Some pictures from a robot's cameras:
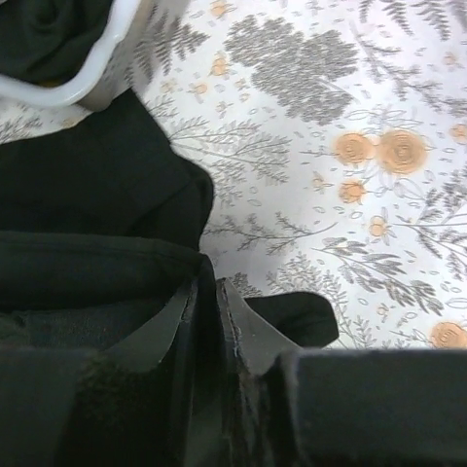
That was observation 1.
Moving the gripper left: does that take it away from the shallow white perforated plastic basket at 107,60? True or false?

false

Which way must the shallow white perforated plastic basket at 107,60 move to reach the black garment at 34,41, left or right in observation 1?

left

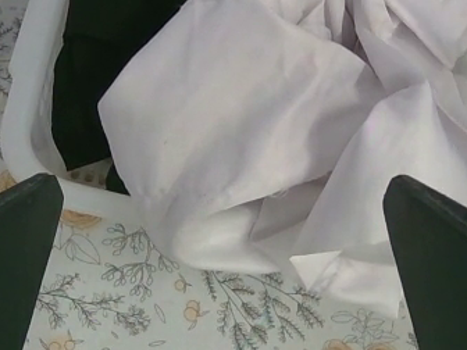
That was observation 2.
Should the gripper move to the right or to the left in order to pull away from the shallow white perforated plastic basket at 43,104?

right

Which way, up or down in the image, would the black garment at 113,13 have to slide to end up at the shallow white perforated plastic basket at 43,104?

down

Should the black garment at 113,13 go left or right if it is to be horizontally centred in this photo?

right

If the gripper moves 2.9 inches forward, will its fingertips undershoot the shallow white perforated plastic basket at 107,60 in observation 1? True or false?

true

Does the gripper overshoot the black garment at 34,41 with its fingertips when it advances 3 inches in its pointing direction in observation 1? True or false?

false

